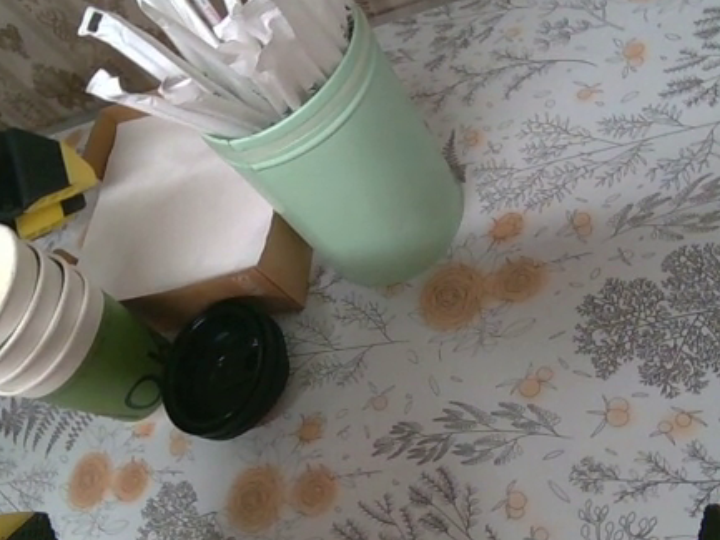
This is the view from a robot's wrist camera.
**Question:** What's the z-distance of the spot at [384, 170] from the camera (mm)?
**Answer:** 349

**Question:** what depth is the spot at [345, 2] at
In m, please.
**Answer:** 0.294

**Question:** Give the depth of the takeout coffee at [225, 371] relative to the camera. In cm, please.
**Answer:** 42.9

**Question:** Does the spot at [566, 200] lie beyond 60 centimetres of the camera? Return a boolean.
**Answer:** false

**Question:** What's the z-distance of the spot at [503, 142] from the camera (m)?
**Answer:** 0.441

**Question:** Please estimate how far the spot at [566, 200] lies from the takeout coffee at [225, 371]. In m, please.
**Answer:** 0.244

